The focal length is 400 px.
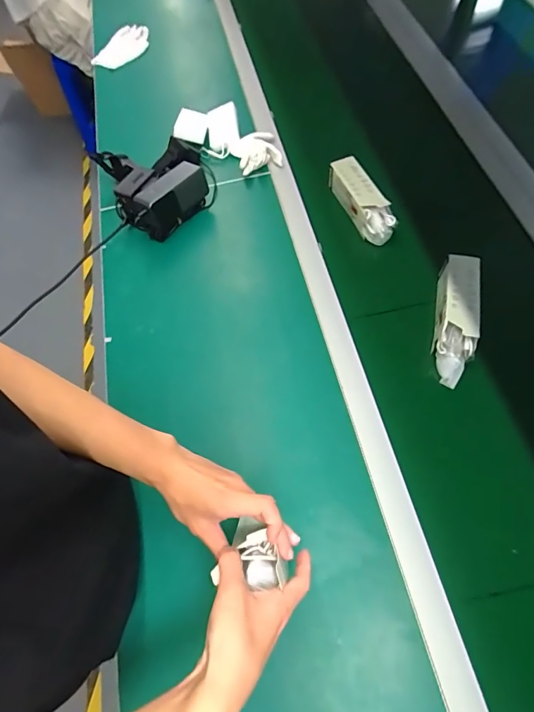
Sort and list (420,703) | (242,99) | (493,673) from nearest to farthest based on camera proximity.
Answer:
1. (420,703)
2. (493,673)
3. (242,99)

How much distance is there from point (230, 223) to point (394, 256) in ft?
1.030

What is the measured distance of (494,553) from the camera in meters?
0.619

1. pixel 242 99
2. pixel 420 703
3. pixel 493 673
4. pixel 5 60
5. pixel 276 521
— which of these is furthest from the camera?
pixel 5 60

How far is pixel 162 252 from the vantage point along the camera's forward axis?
29.74 inches

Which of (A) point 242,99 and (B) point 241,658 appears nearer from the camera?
(B) point 241,658

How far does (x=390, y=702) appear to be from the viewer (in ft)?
1.392

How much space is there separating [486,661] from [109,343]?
765mm

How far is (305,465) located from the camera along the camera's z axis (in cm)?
55.7

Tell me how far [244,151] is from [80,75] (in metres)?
1.324

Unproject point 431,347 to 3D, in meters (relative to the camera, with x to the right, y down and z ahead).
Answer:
(0.250, -0.012, 0.603)

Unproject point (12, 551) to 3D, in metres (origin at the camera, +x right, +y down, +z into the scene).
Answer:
(-0.159, 0.122, 0.248)

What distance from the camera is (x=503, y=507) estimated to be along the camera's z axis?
23.92 inches

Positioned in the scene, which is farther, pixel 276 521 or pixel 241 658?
pixel 276 521

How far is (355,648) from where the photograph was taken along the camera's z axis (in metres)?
0.445

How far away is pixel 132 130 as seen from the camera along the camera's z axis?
1.073 m

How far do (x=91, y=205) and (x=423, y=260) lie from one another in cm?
174.0

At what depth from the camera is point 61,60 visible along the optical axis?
65.18 inches

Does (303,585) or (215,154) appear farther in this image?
(215,154)

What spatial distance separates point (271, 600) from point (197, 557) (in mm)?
160

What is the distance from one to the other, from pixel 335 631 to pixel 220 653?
0.218 m

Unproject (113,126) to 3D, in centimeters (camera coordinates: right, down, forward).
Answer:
(-41.7, -62.2, 107.6)

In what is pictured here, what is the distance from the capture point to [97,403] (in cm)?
38.2
